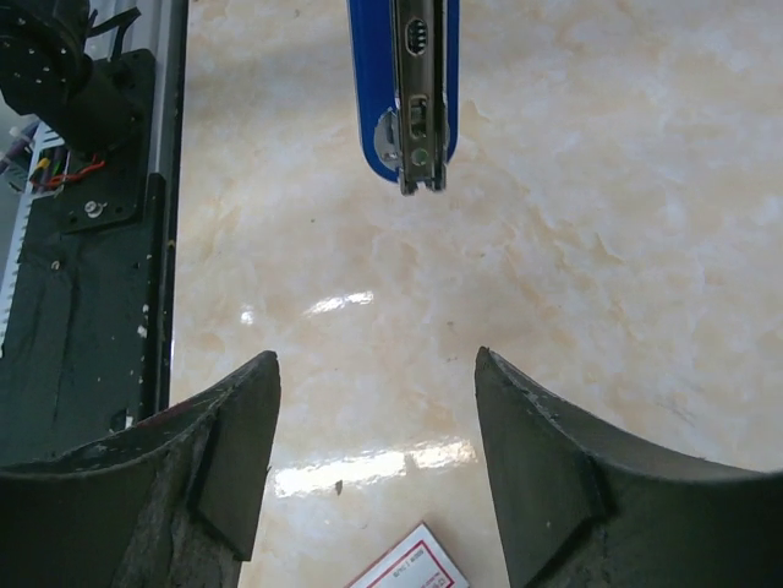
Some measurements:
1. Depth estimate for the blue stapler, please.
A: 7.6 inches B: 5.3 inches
B: 5.3 inches
